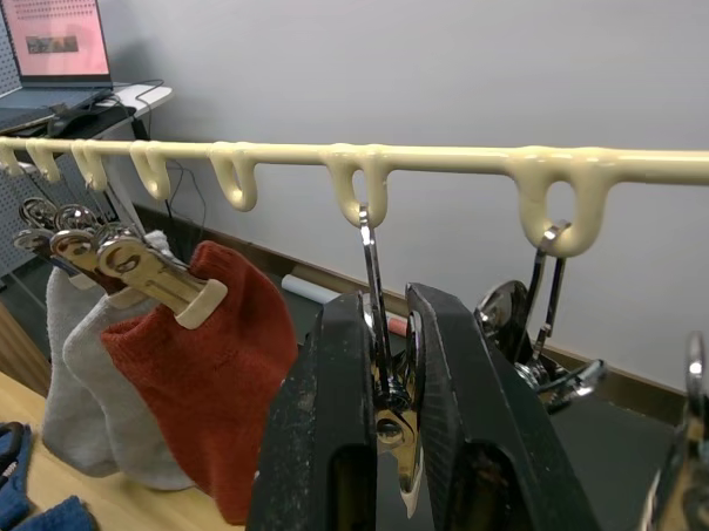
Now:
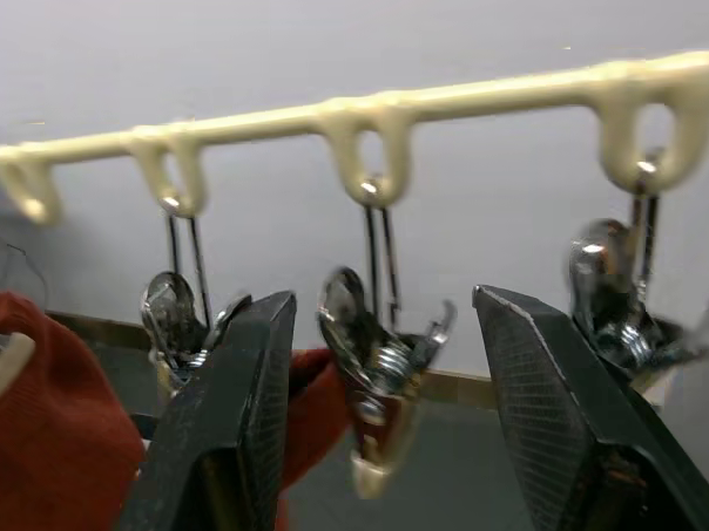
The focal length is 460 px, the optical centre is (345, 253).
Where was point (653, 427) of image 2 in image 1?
on the gripper
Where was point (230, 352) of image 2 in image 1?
on the gripper
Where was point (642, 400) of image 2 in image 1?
on the gripper
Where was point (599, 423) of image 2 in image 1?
on the gripper
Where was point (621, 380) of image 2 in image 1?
on the gripper
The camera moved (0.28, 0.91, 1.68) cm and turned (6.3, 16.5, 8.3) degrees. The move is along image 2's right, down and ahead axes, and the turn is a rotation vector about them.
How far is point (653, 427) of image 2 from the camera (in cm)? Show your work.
Match in image 1: it moves with the camera, so can't triangulate
Depth by eye ~ 6.2 cm
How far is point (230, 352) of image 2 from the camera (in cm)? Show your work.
Match in image 1: it moves with the camera, so can't triangulate
Depth by eye ~ 7.5 cm
